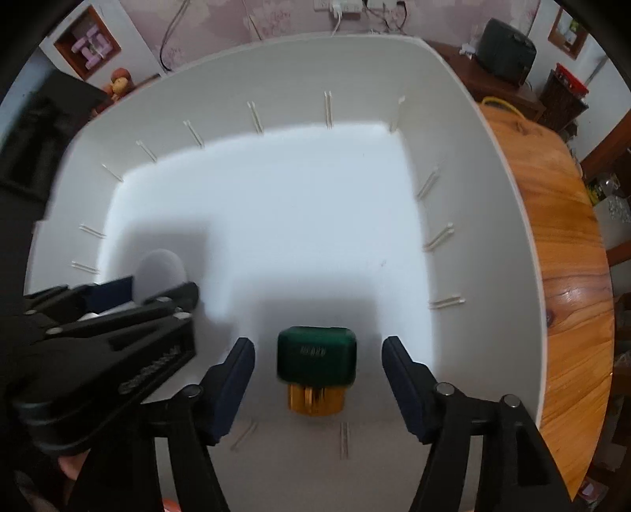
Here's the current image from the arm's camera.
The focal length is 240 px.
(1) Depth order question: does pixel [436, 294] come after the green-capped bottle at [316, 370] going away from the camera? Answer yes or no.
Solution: yes
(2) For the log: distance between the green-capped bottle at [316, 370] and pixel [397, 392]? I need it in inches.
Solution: The segment joining the green-capped bottle at [316, 370] and pixel [397, 392] has a length of 1.4 inches.
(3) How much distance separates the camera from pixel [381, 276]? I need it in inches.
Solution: Pixel [381, 276] sits 5.7 inches from the camera.
